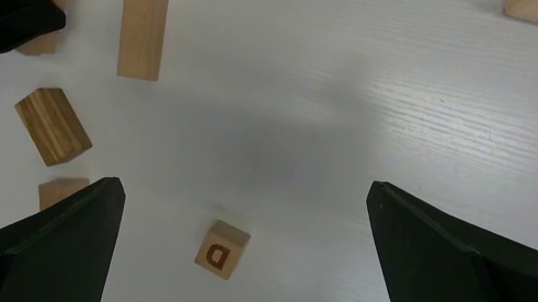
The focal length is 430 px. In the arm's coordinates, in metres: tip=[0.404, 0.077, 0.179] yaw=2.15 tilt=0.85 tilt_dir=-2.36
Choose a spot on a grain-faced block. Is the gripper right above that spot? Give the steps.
Grain-faced block: pixel (52, 125)
Where the gripper would land: (299, 149)
Offset right in the image ≈ -0.197 m
Offset up in the image ≈ 0.019 m
Image right, in the arm's axes = (cos(yaw), sin(yaw)) = (cos(2.15), sin(2.15)) = (-0.547, 0.837)
Image up, in the arm's axes = (-sin(yaw), cos(yaw)) = (-0.837, -0.547)
Move = offset right · image right + offset up · image up = -0.197 · (-0.547, 0.837) + 0.019 · (-0.837, -0.547) = (0.092, -0.175) m
New position = tip + move = (0.404, 0.077) + (0.092, -0.175) = (0.496, -0.098) m
Distance to move = √(0.092² + (-0.175)²) = 0.198 m
Lined up (within 0.02 m)? 0.198 ≥ 0.02, so no
